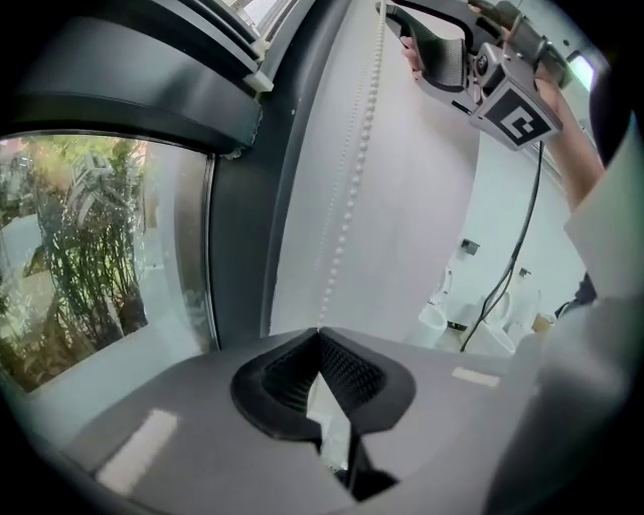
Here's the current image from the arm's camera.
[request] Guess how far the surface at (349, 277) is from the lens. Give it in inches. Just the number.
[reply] 8.4
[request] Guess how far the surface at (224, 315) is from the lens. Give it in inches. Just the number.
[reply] 11.4
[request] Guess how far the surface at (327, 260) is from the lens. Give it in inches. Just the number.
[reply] 8.6
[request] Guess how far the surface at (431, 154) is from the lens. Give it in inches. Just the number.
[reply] 5.4
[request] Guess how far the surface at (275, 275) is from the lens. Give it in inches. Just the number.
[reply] 9.6
